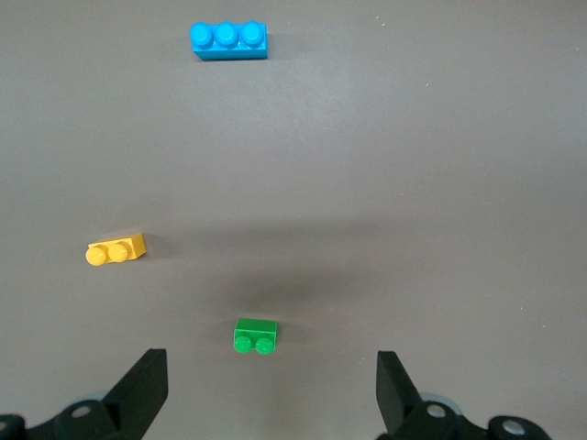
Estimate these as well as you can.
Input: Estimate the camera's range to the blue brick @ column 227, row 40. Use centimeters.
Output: 43.7
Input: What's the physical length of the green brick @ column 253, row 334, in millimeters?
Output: 63
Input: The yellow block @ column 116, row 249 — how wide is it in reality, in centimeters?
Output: 3.5
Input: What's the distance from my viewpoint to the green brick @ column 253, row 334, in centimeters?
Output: 52.8
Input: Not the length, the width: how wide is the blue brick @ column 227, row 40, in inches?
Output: 1.9
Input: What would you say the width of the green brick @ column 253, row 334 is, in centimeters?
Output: 4.3
